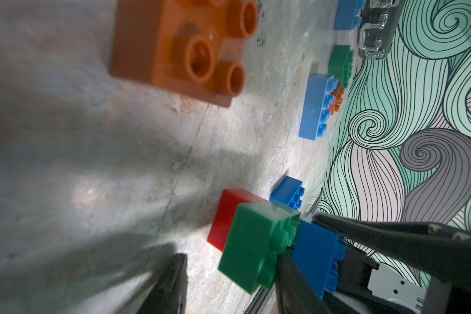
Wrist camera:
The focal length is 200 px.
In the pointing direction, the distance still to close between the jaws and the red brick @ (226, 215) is 0.026 m.
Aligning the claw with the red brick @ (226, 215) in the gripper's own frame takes 0.002 m to the left and 0.002 m up.
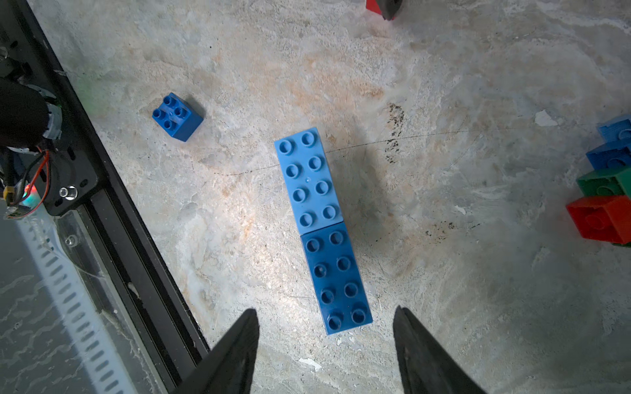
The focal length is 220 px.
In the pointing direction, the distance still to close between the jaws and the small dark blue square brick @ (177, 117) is 0.166 m.
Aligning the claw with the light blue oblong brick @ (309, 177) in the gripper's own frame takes 0.008 m to the left and 0.031 m up.
